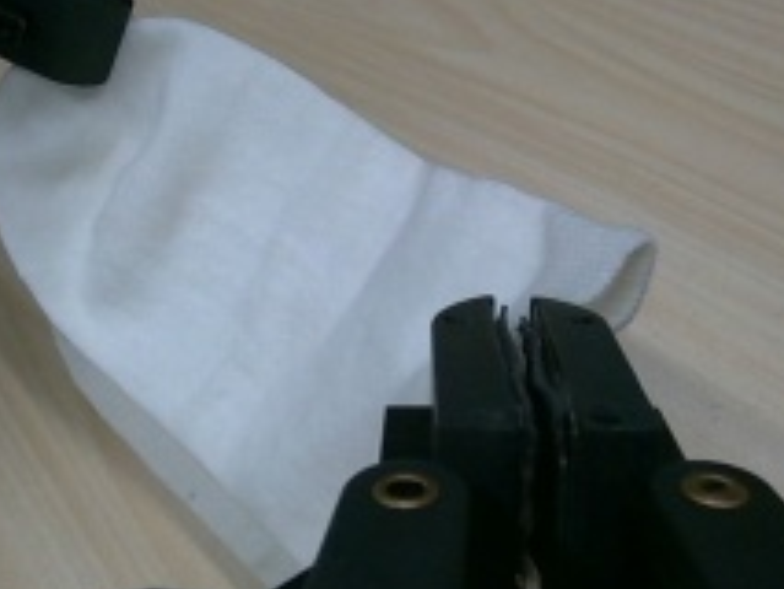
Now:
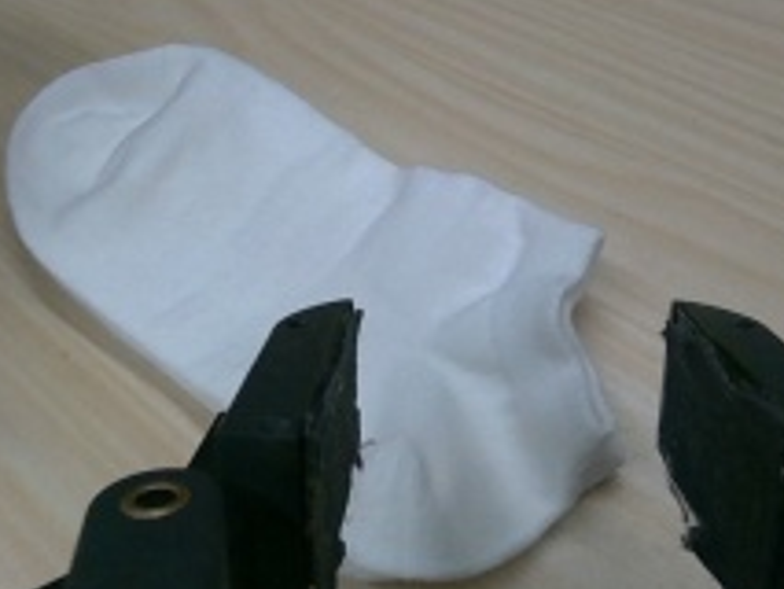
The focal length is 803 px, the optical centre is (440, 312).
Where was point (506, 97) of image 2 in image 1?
[760, 87]
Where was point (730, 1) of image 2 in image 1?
out of view
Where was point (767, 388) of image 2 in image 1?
on the gripper
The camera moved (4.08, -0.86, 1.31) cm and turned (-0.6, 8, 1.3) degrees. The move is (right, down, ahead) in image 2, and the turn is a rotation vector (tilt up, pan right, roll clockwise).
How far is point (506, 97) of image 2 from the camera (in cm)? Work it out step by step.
Same point in image 1: (760, 87)
Lens distortion: small
Without the rotation = (760, 87) rotated by (0.6, -8, -1.3) degrees = (632, 82)
Disparity in x = 632 − 506 = 126 px
Pixels from centre = 632 − 440 = 192 px
Depth = (focal length × move right − pixels from centre × move ahead) ÷ disparity = (803 × 4.08 − 192 × 1.31) ÷ 126 = (3276.24 − 251.52) ÷ 126 = 3024.72 ÷ 126 = 24.0 cm
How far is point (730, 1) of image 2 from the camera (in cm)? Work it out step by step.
Same point in image 1: out of view, so can't triangulate
Depth ≈ 25.5 cm
